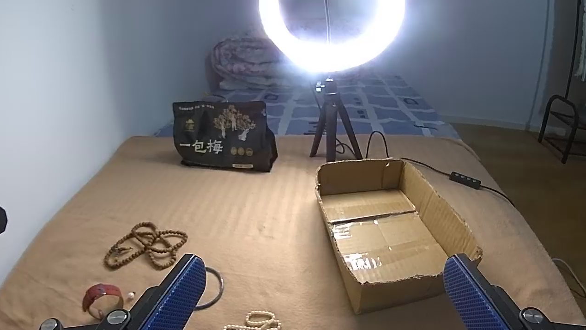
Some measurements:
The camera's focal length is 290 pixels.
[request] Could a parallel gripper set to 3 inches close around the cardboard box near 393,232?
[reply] No
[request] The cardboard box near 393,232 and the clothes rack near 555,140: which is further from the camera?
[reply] The clothes rack, it's more distant.
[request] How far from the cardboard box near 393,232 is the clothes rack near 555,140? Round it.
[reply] Close to 81 inches.
